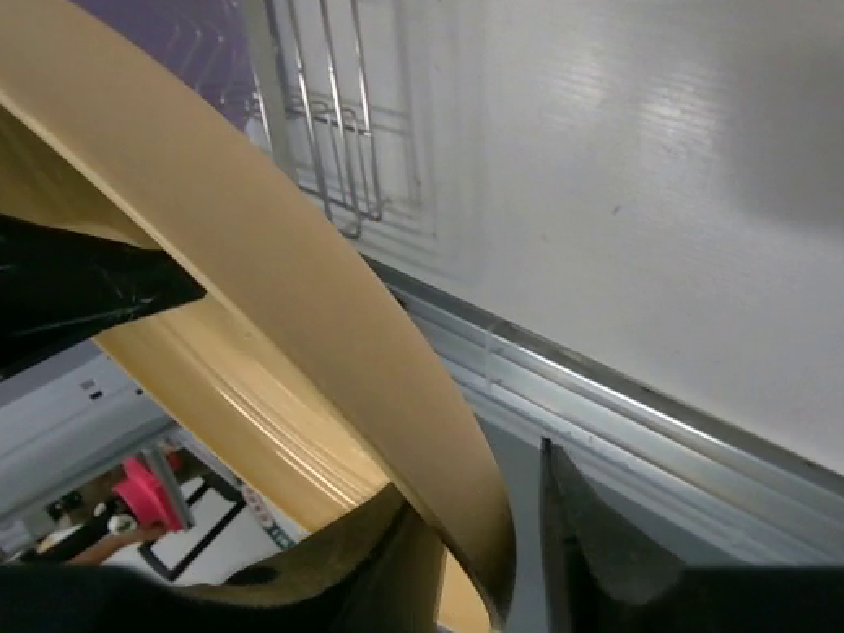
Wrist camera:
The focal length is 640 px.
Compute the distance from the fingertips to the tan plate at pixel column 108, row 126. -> About 9.7 cm.
